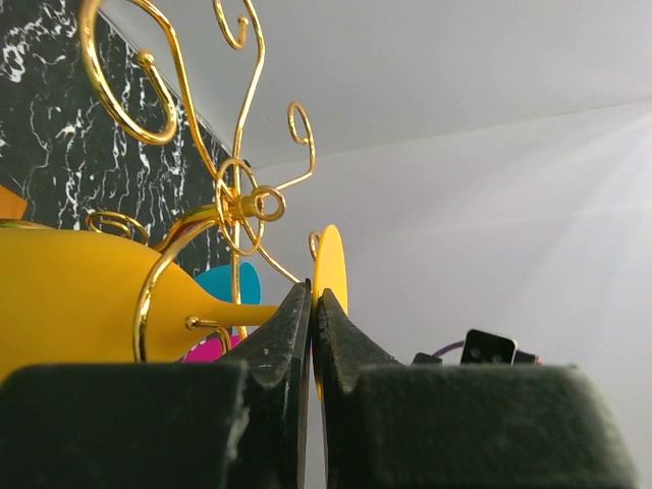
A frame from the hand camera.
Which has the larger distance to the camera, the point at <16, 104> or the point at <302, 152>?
point at <302, 152>
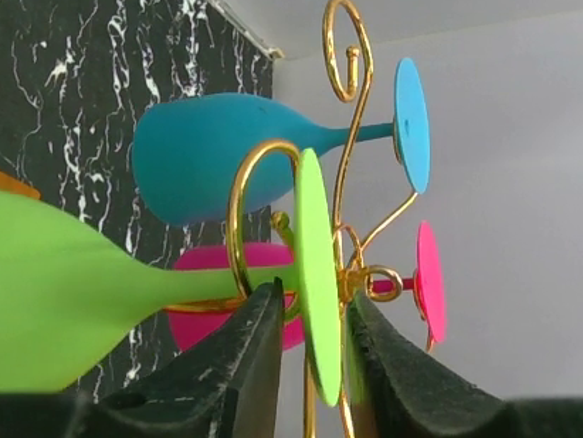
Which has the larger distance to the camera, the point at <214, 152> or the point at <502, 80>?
point at <502, 80>
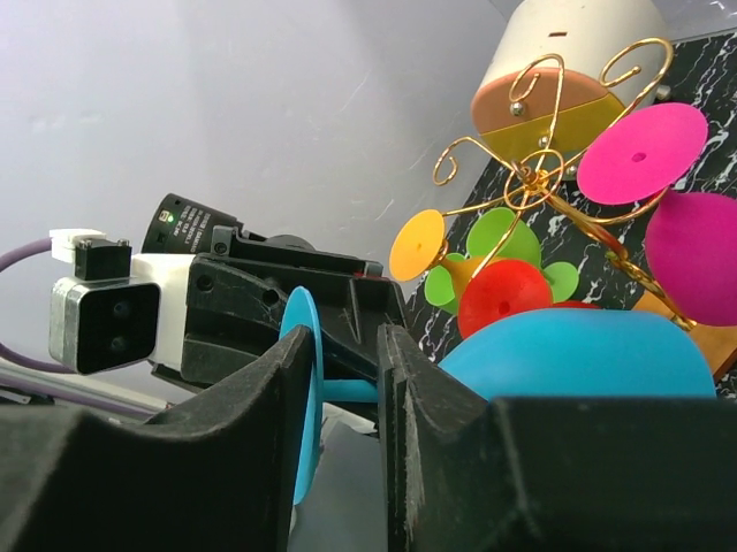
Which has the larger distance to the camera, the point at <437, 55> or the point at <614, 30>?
point at <437, 55>
